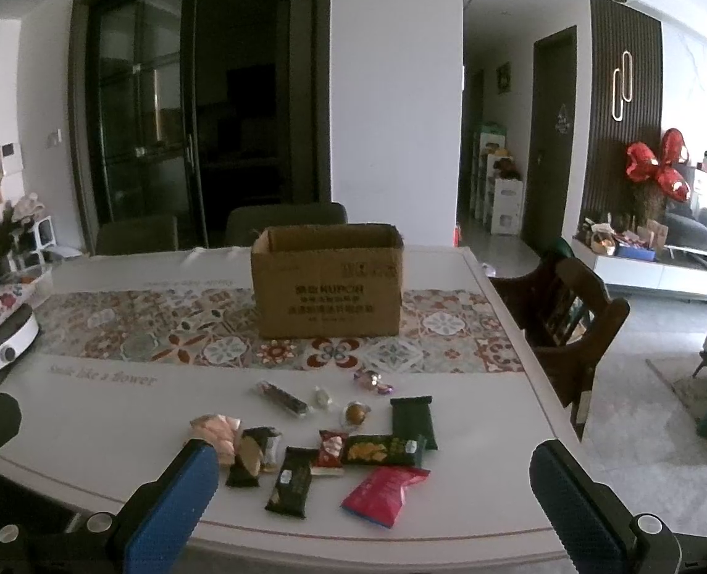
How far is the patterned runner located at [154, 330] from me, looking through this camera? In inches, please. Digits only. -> 25.7
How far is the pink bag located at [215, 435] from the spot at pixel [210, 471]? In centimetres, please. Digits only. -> 31.5
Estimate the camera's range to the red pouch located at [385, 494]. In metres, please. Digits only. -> 0.314
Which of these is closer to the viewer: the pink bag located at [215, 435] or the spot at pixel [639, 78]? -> pink bag located at [215, 435]
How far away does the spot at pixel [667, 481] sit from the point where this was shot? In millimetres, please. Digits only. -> 934
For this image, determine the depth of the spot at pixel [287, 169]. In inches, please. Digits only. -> 73.5
